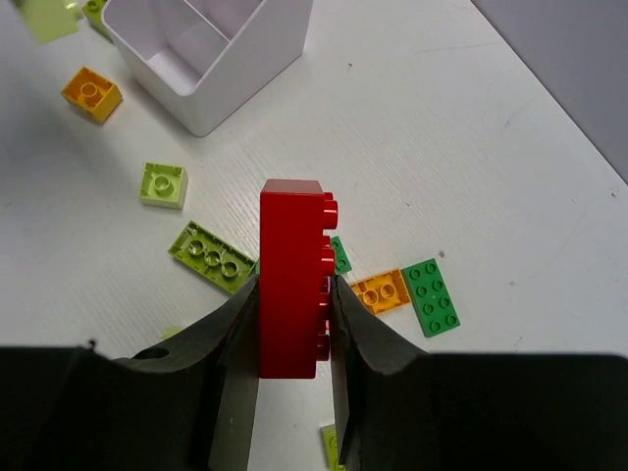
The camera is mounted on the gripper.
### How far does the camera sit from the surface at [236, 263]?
From the lens, the surface at [236, 263] is about 312 mm away.

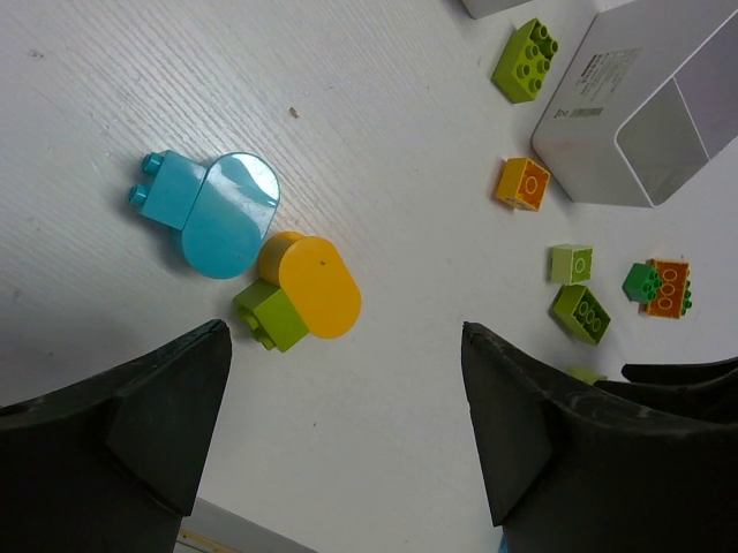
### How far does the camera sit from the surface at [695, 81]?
From the lens, the surface at [695, 81] is about 347 mm away.

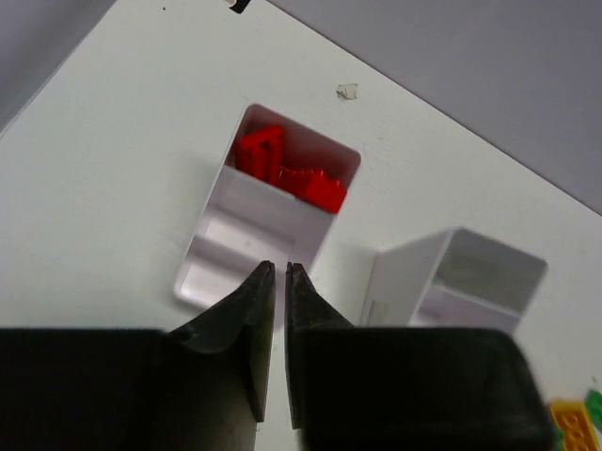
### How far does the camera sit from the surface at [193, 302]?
From the lens, the surface at [193, 302] is about 349 mm away.

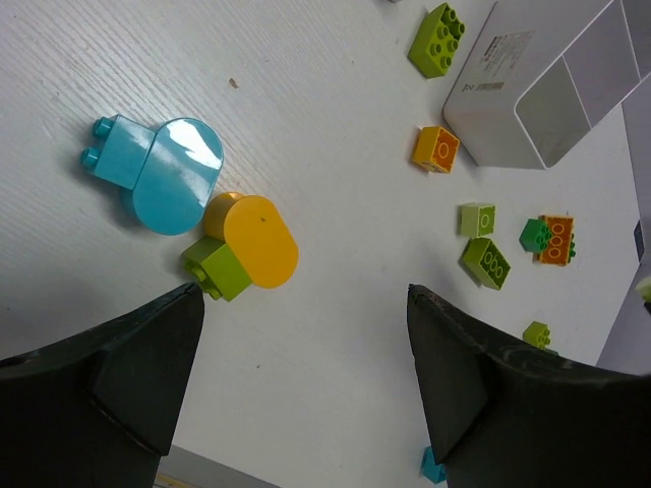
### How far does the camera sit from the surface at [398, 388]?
From the lens, the surface at [398, 388] is about 406 mm away.

